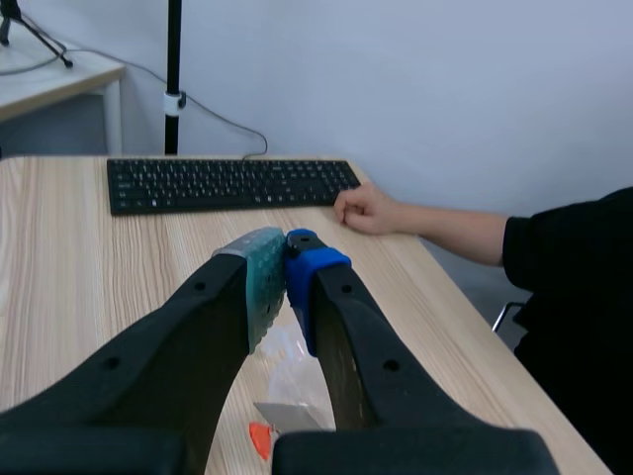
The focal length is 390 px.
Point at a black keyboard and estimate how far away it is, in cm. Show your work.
Pixel: (227, 182)
Edges: (109, 187), (357, 178)
Apparent size = sqrt((357 - 109)^2 + (187 - 178)^2) = 248 px
Real size: about 40.7 cm
Depth = focal length * real size / apparent size = 390 * 40.7 / 248 = 64.0 cm
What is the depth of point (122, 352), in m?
0.067
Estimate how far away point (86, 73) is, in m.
0.781
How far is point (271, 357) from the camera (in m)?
0.418
